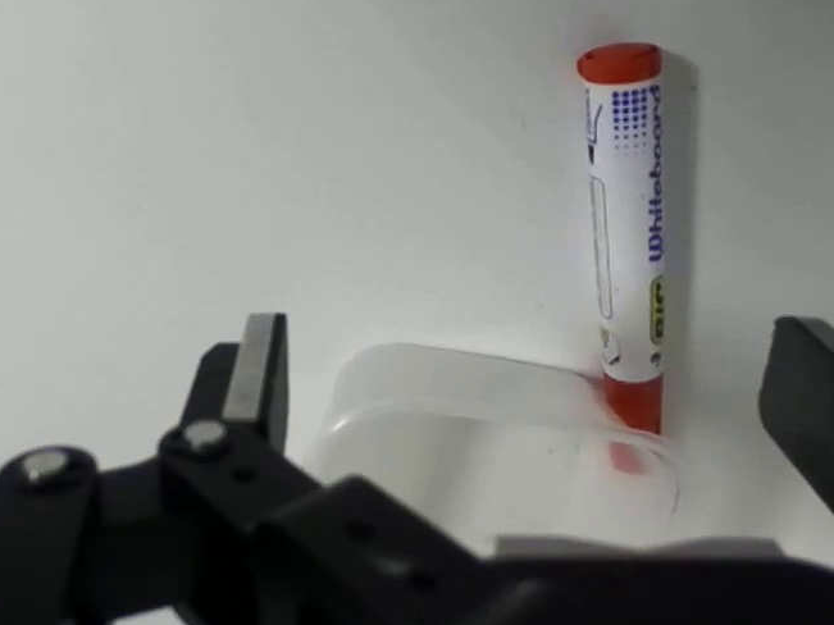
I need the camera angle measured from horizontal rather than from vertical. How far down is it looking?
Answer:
About 61°.
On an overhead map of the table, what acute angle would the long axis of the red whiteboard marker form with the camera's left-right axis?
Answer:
About 82°.
